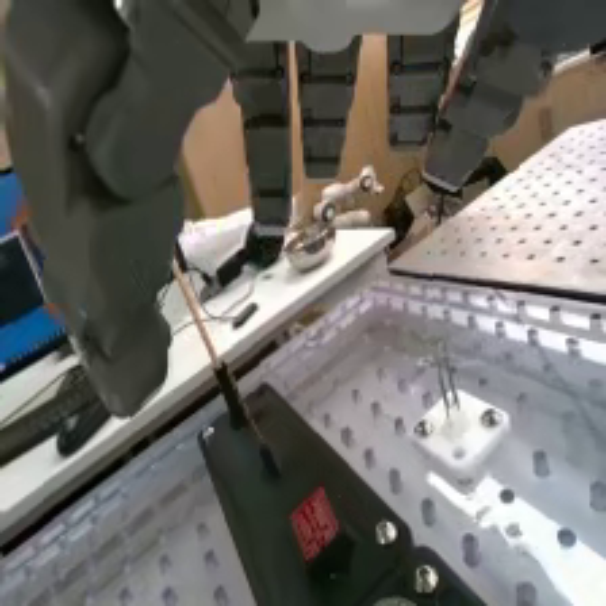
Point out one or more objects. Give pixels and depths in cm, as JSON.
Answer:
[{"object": "long rod", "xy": [196, 317], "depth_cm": 28.4}, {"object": "long black plate", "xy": [290, 439], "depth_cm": 24.9}, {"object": "white block", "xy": [463, 434], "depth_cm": 19.4}]

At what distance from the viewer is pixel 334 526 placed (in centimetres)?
17.2

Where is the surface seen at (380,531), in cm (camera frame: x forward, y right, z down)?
(16.6, 3.3, 7.8)

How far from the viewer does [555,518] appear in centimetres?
15.1

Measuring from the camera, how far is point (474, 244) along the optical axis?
1.302 feet

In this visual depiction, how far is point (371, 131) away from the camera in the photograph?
3035mm

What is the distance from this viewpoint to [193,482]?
0.914 feet

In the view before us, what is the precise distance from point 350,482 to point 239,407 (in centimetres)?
12.1

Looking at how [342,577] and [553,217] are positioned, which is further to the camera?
[553,217]

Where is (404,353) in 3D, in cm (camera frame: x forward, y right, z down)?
(29.4, 7.7, 3.1)

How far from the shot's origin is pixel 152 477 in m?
0.306

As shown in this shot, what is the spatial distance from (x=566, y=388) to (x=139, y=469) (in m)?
0.325

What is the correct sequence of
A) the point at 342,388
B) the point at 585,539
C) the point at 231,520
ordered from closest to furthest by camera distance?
1. the point at 585,539
2. the point at 231,520
3. the point at 342,388

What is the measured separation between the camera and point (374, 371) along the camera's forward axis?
0.291 m

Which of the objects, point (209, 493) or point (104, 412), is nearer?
point (209, 493)

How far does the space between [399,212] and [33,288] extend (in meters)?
2.628

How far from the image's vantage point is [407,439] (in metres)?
0.221
